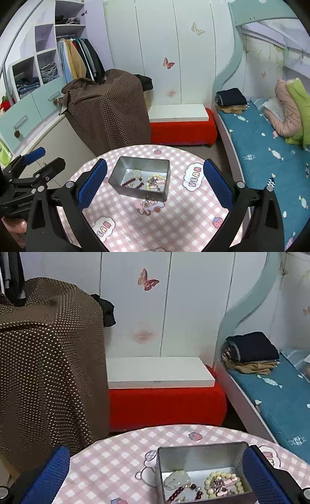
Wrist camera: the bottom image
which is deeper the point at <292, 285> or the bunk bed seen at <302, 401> point at <292, 285>
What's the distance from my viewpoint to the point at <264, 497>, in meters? 0.081
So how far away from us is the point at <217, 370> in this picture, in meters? 1.457
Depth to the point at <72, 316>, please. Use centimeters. 68.4
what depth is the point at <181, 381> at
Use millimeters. 1219
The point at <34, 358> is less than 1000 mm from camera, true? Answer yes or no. yes
